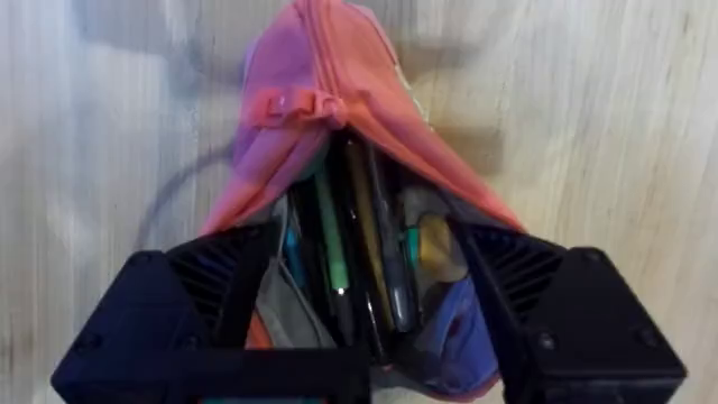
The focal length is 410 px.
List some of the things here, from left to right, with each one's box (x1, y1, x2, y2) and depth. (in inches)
- blue pen: [284, 227, 310, 299]; 9.1 in
- green pen: [315, 167, 353, 346]; 8.7 in
- black pen: [366, 146, 417, 332]; 8.7 in

